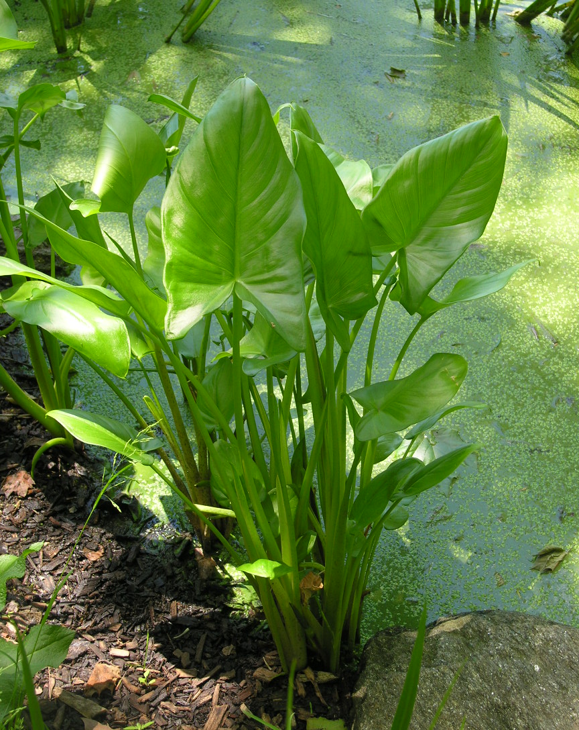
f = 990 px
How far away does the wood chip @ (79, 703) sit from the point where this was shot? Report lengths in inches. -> Approx. 39.9 inches.
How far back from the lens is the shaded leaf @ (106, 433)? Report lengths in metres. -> Approx. 0.931 metres.
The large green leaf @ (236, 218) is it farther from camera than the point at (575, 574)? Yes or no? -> No.
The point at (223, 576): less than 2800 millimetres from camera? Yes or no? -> Yes.
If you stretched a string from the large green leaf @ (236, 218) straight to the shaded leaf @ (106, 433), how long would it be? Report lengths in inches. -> Approx. 10.1 inches.
